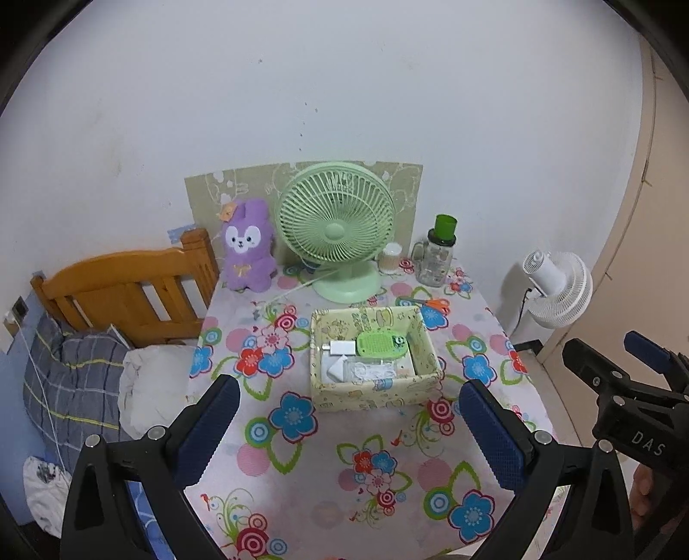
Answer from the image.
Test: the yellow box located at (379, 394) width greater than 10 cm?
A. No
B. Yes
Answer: B.
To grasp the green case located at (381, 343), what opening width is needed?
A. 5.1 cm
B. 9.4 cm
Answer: B.
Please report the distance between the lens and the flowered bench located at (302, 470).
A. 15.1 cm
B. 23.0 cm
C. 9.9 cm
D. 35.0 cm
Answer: D.
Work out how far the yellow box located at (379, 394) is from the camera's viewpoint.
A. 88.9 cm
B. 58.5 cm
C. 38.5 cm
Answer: C.
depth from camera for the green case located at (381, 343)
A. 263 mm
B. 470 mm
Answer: B.
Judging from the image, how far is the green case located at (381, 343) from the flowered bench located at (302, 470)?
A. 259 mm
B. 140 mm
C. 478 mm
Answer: A.
